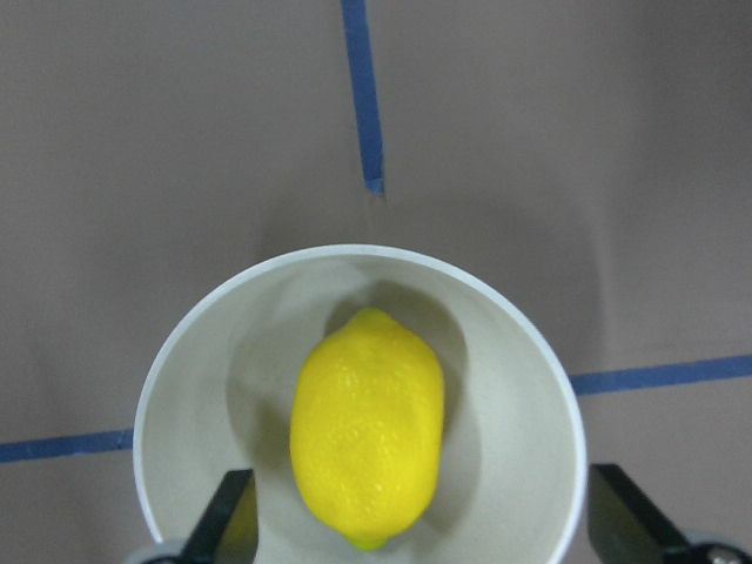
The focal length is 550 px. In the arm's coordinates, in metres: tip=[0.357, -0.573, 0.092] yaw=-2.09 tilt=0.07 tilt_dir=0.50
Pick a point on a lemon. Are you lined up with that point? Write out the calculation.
Lemon: pixel (367, 441)
Where the gripper would land: (417, 438)
Gap right in the picture ≈ -0.018 m
Gap up in the picture ≈ 0.000 m
Picture right, in the arm's axes = (cos(yaw), sin(yaw)) = (cos(-2.09), sin(-2.09)) = (-0.496, -0.868)
Picture up, in the arm's axes = (-sin(yaw), cos(yaw)) = (0.868, -0.496)
Move = gap right * picture right + gap up * picture up = -0.018 * (-0.496, -0.868) + 0.000 * (0.868, -0.496) = (0.009, 0.016) m
Target = tip + move = (0.357, -0.573) + (0.009, 0.016) = (0.366, -0.557) m
Distance to move = sqrt(0.009^2 + 0.016^2) = 0.018 m
Lined up (within 0.02 m)? 0.018 < 0.02, so yes
